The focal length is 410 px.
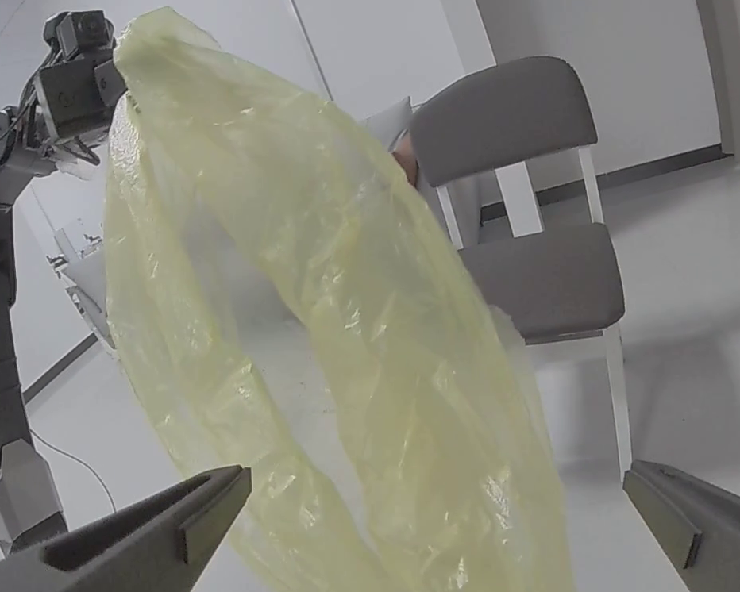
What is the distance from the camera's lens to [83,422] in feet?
7.021

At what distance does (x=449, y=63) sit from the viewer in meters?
1.851

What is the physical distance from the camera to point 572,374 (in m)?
1.014

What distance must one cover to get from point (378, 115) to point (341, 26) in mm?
597

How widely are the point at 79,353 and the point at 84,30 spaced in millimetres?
3993

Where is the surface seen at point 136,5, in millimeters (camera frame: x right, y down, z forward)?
(-1614, -1863, 2176)

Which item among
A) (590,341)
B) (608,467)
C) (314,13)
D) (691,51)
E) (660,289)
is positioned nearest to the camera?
(590,341)

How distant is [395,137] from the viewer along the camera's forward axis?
1820 mm

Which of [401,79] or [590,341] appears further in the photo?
[401,79]

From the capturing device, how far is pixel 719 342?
32.35 inches

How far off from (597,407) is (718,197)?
129.9cm

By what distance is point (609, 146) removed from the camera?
1844 mm

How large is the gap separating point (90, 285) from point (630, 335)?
113.53 inches

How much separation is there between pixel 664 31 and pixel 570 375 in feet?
5.932

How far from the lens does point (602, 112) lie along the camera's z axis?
1.763m

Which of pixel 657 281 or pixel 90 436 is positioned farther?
pixel 90 436

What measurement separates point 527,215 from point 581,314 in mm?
1037

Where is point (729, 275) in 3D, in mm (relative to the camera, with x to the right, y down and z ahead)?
(1118, -48, 984)

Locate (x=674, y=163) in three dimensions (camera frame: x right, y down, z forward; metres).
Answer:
(1.625, -0.705, 1.759)

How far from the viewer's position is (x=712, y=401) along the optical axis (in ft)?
2.337

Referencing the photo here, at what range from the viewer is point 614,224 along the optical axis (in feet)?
5.258

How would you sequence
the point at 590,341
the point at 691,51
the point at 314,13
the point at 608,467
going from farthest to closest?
the point at 314,13, the point at 691,51, the point at 608,467, the point at 590,341

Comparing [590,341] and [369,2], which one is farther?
[369,2]
